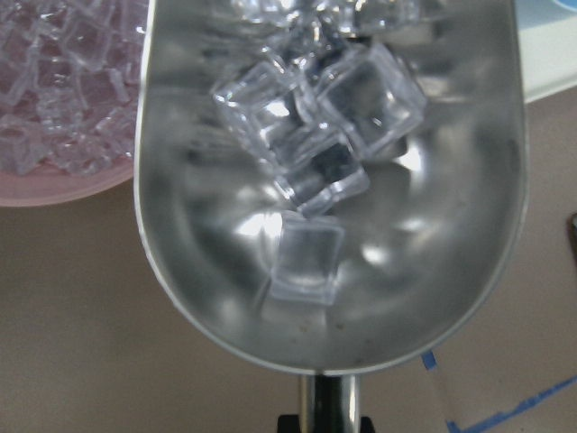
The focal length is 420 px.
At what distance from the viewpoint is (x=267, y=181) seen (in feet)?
0.488

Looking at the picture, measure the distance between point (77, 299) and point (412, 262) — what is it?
0.255 metres

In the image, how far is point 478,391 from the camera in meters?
0.354

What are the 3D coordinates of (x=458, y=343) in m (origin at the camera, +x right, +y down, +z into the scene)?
(0.140, 0.106, 0.345)

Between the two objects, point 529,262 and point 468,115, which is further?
point 529,262

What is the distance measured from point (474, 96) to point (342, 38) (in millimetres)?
57

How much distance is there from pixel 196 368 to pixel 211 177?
217 mm

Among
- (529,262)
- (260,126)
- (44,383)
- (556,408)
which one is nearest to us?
(260,126)

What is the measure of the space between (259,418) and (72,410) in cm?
14.0

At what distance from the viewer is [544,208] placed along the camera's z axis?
33.9 cm

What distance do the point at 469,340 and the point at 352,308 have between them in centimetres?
26.3

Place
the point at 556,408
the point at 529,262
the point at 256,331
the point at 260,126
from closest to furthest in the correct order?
the point at 256,331, the point at 260,126, the point at 529,262, the point at 556,408

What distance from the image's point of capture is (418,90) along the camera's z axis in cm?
15.8

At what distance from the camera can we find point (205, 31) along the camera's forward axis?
5.92 inches

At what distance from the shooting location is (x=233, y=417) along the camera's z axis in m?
0.327

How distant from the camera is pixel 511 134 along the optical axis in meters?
0.159

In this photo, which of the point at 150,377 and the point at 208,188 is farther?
the point at 150,377

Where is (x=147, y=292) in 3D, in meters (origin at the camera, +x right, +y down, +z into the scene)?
(-0.104, 0.057, 0.305)

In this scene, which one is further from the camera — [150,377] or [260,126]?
[150,377]

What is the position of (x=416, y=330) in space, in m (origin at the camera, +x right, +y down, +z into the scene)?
(0.038, 0.034, 0.124)

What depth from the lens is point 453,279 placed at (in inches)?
5.09

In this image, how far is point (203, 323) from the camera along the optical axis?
12.1 centimetres

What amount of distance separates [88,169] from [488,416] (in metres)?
0.369
